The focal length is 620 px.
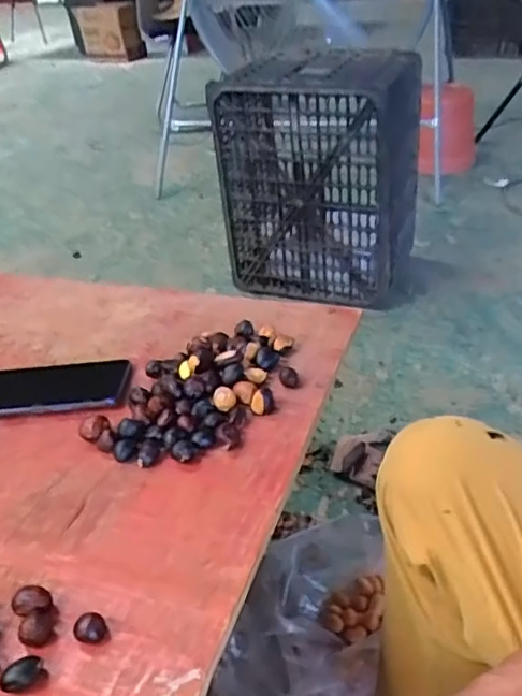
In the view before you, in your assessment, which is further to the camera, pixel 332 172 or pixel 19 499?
pixel 332 172

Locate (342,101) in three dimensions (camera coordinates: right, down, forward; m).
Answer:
(0.160, -0.481, 1.218)

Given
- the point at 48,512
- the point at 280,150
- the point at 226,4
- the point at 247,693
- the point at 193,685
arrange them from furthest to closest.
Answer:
the point at 226,4 > the point at 280,150 > the point at 247,693 > the point at 48,512 > the point at 193,685

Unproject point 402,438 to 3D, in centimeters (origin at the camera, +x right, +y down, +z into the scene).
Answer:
(10.9, 7.0, 47.1)

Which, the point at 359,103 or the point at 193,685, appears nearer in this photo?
the point at 193,685

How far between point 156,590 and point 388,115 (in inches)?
42.14

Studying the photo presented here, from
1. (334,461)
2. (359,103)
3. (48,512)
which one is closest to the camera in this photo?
(48,512)

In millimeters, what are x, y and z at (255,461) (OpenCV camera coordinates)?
(-5, 95, 519)

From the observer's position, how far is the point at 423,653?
0.507 meters

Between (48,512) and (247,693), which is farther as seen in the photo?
(247,693)

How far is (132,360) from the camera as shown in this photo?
658 millimetres

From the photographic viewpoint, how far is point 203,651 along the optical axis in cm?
38.8

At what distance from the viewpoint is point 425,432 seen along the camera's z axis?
1.516ft

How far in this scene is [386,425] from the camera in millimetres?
1150

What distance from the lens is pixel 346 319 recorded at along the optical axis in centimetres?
68.6

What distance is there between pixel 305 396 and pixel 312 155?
857 millimetres

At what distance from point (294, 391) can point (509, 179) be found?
6.000 feet

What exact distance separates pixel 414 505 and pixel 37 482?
305 mm

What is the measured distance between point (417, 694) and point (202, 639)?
0.245 meters

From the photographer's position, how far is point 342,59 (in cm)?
135.1

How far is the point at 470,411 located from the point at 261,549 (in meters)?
0.841

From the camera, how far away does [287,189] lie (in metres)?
1.395

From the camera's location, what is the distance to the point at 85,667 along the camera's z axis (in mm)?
390
